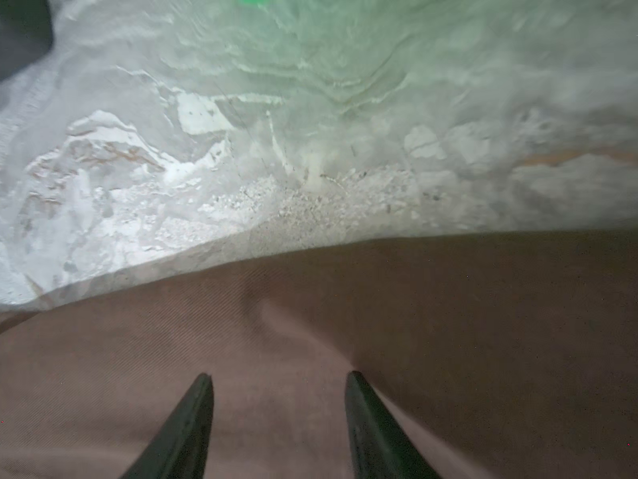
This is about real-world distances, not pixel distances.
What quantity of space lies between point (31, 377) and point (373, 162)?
240 mm

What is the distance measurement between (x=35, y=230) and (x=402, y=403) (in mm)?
258

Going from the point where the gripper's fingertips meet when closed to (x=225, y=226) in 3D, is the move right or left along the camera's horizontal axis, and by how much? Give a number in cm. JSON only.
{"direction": "left", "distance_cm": 3.5}

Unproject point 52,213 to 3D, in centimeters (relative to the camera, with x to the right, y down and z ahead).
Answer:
(-19.0, -1.8, 16.4)

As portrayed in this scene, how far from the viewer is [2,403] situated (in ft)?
0.49

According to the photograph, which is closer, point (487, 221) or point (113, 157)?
point (487, 221)

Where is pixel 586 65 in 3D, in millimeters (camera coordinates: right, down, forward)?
(90, -56, 108)

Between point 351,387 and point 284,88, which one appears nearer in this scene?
point 351,387

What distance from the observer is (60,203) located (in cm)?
16.1

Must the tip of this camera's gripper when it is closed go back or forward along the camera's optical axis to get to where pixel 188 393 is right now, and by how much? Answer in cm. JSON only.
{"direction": "back", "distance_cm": 1.7}

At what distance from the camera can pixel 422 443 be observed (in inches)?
4.48

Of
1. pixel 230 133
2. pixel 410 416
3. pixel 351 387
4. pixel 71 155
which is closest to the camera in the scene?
pixel 351 387

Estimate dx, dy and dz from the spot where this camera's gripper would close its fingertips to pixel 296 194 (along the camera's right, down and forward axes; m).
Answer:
(0.004, -0.069, 0.037)

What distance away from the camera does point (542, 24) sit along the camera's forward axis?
10.8 cm

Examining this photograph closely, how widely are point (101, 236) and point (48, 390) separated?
9.6cm

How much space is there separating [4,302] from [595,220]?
1.215 ft

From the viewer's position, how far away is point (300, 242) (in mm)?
133

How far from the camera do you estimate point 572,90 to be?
0.358 feet

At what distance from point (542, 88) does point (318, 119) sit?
0.08 meters

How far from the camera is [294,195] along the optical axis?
131mm

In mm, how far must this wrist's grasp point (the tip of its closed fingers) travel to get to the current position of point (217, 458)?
81

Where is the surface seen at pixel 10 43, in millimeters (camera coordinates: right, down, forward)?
(-181, -109, 129)

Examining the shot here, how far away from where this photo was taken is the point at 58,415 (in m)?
0.14

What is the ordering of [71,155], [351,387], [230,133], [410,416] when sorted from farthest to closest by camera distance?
[71,155] > [230,133] > [410,416] > [351,387]

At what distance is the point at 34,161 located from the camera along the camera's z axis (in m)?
0.16

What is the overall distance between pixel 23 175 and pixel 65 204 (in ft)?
0.16

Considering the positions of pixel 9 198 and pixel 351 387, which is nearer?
pixel 351 387
